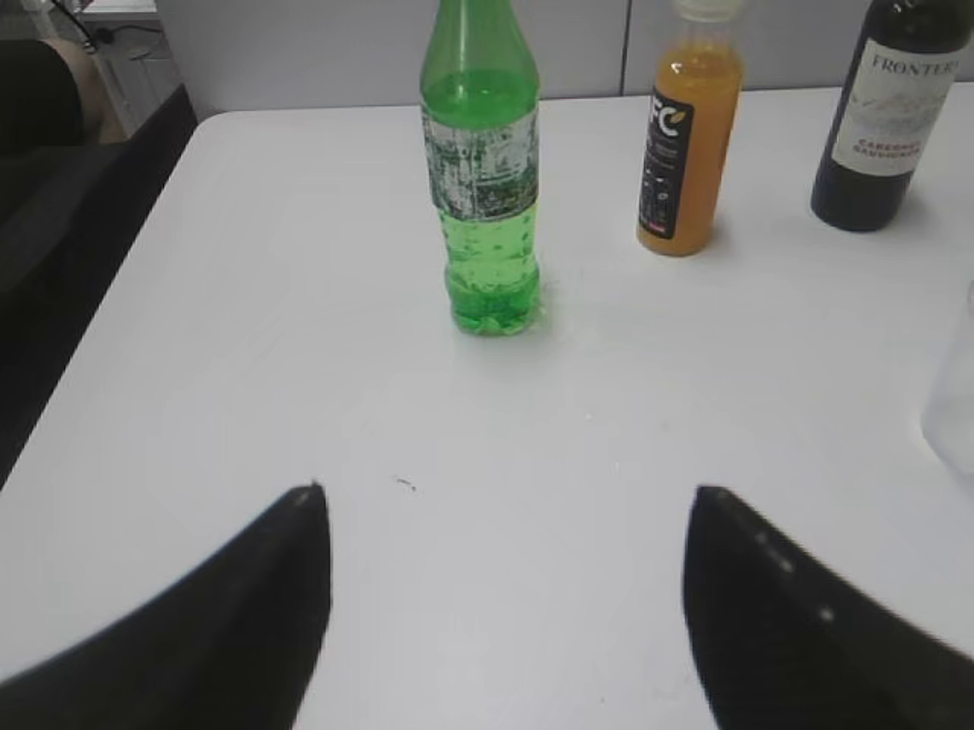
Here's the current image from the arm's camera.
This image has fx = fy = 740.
jaw tip to the dark-labelled bottle near (910, 46) distance	0.42 meters
